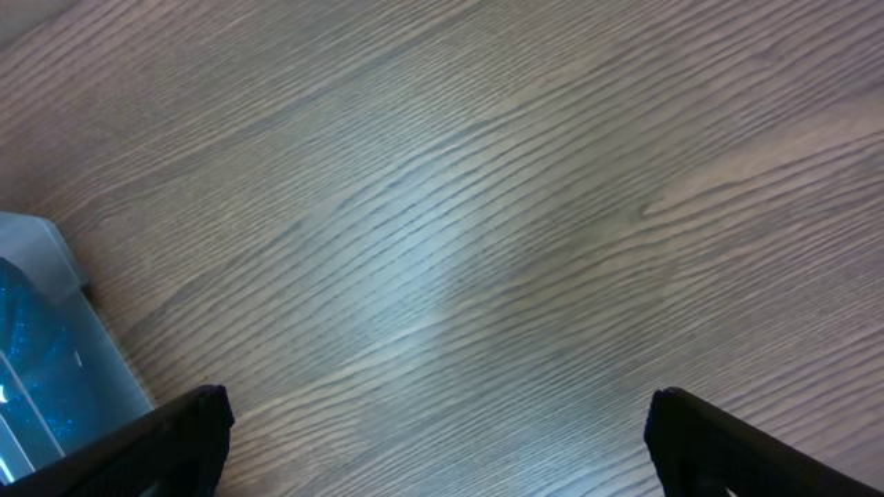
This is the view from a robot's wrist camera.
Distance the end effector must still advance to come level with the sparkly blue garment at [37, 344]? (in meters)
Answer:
About 0.187 m
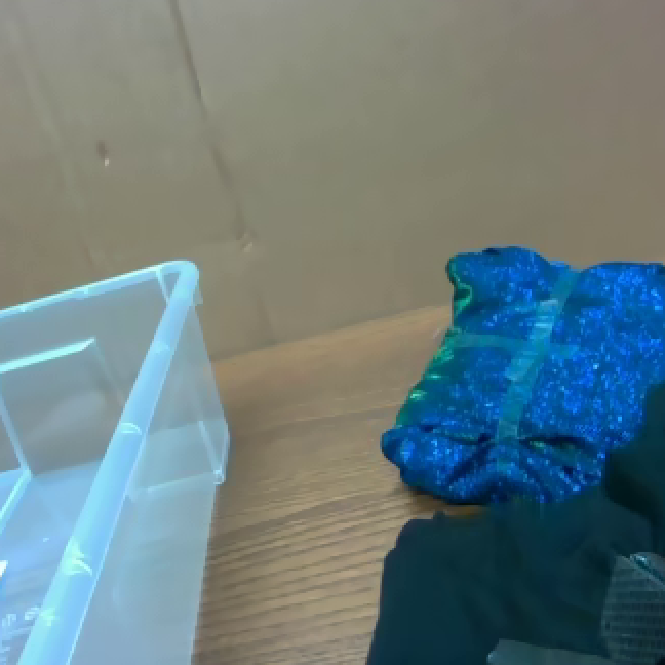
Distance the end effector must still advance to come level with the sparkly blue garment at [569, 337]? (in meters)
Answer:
About 0.300 m
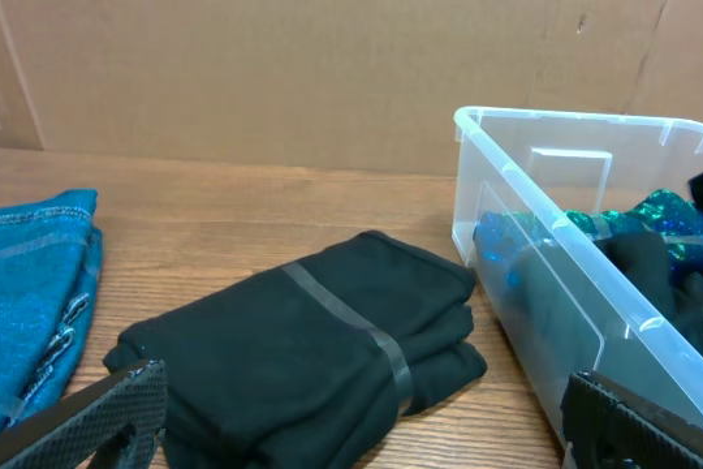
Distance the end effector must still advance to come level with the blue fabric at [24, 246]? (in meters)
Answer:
About 0.218 m
